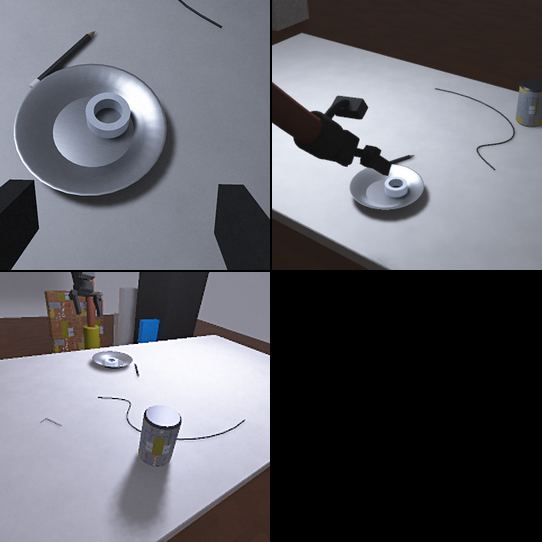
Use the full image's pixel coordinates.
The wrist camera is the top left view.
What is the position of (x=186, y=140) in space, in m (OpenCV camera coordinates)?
(0.061, 0.007, 0.316)

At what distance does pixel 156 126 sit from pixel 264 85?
18.0 centimetres

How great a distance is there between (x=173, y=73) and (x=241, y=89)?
0.311ft

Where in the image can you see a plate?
[69,138]

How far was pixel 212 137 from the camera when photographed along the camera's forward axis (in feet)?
1.054

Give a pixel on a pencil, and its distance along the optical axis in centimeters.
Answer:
[64,58], 34.4 centimeters

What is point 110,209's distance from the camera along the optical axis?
0.273 meters

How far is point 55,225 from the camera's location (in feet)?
0.860

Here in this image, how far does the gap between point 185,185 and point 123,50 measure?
0.664 ft

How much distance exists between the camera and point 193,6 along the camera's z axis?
426 millimetres

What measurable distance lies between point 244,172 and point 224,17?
0.261 m

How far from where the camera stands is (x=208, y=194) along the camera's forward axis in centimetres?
28.9

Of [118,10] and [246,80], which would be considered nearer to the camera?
[246,80]

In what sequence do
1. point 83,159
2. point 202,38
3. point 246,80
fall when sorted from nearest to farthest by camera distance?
1. point 83,159
2. point 246,80
3. point 202,38

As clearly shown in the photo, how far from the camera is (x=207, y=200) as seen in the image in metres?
0.286

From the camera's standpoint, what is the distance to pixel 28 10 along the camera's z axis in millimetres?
387

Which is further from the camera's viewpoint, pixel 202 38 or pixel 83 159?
pixel 202 38

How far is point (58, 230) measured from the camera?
260mm

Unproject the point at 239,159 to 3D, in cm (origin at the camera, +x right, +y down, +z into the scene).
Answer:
(12.4, 2.9, 31.1)
